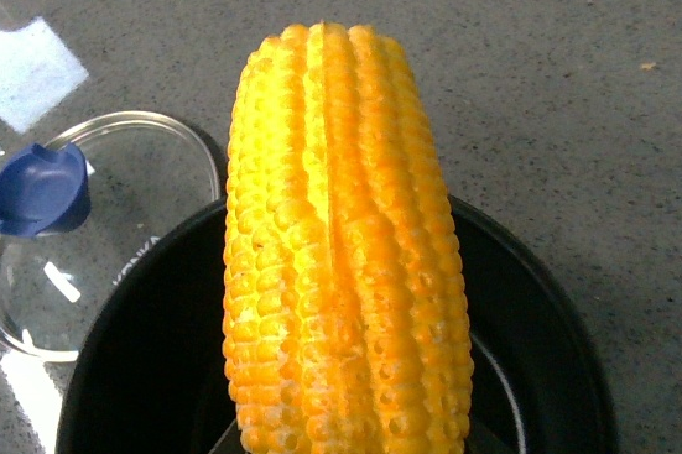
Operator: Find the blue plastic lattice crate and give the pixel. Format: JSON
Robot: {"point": null}
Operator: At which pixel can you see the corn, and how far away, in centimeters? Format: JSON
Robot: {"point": [341, 308], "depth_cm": 7.5}
